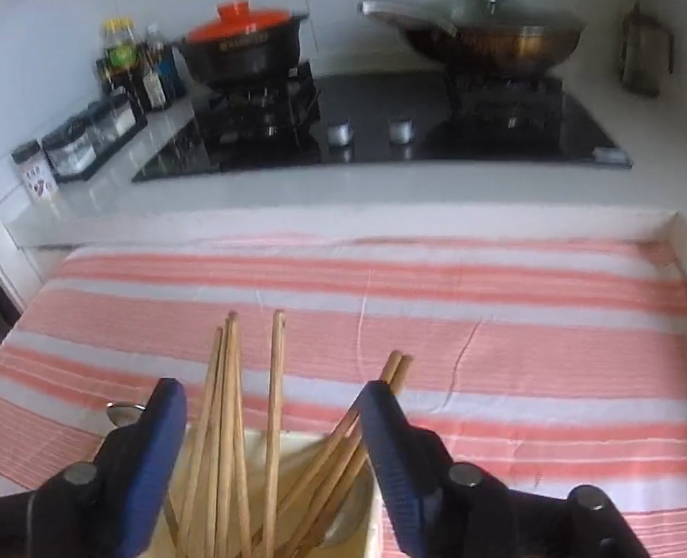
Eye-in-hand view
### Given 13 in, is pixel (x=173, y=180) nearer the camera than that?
no

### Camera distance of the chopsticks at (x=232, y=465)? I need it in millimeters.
about 223 mm

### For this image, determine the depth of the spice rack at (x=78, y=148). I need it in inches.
about 26.8 in

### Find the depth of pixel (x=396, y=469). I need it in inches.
about 3.8 in

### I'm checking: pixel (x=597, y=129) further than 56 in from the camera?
no

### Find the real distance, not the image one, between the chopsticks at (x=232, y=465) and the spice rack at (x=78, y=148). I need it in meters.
about 0.712 m

